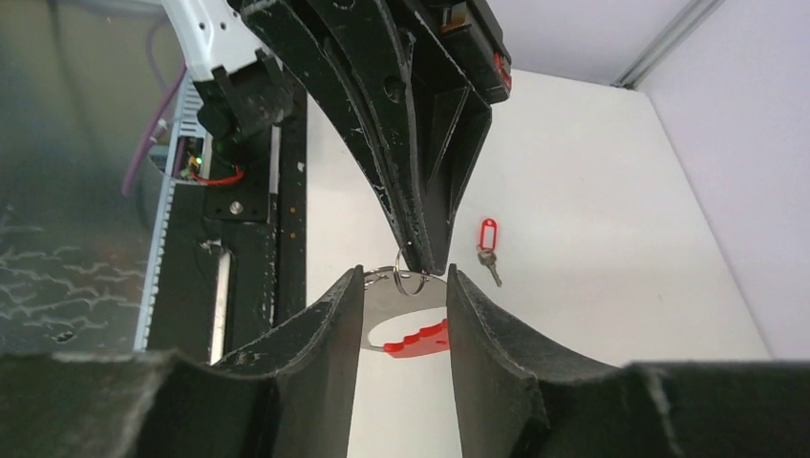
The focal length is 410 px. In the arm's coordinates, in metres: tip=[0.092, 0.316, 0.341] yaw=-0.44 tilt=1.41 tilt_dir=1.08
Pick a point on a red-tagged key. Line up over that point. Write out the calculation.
Red-tagged key: at (487, 242)
Going straight down, the gripper lands at: (318, 393)
Offset right in the picture ≈ 0.209 m
Offset up in the picture ≈ 0.202 m
Picture right, in the arm's axes = (cos(yaw), sin(yaw)) = (cos(-0.44), sin(-0.44)) = (0.905, -0.426)
Picture up, in the arm's axes = (-sin(yaw), cos(yaw)) = (0.426, 0.905)
Move = offset right × picture right + offset up × picture up = 0.209 × (0.905, -0.426) + 0.202 × (0.426, 0.905) = (0.275, 0.094) m
Goal = tip + move = (0.092, 0.316) + (0.275, 0.094) = (0.367, 0.410) m
Distance to move = √(0.275² + 0.094²) = 0.291 m
Lined up before moving (within 0.02 m)? 0.291 ≥ 0.02, so no
